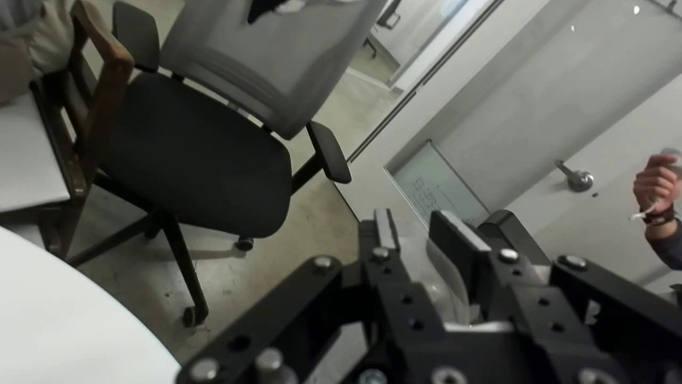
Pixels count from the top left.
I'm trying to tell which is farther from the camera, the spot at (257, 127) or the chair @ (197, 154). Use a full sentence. When the spot at (257, 127) and the chair @ (197, 154) are compared by camera distance, the farther is the spot at (257, 127).
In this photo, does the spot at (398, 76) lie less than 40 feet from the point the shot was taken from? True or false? True
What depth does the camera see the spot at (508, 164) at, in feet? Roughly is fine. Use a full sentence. The estimated depth of the spot at (508, 164) from the camera is 7 feet.
